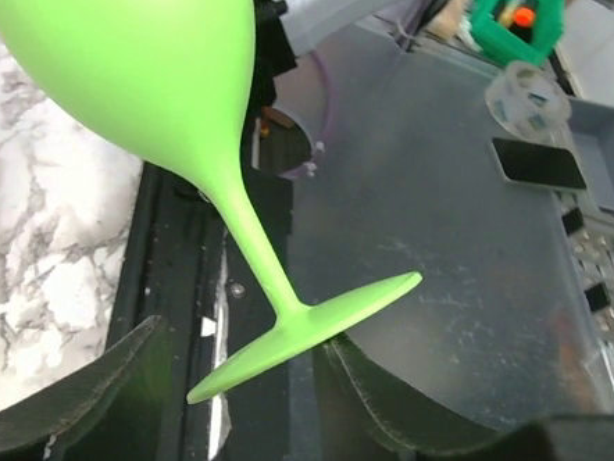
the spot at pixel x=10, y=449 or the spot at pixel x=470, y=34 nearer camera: The spot at pixel x=10, y=449.
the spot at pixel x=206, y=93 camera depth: 15.0 cm.
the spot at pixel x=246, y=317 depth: 44.2 cm.
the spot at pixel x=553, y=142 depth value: 80.0 cm.
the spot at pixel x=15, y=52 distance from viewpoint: 14.5 cm.
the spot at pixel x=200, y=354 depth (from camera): 40.8 cm.
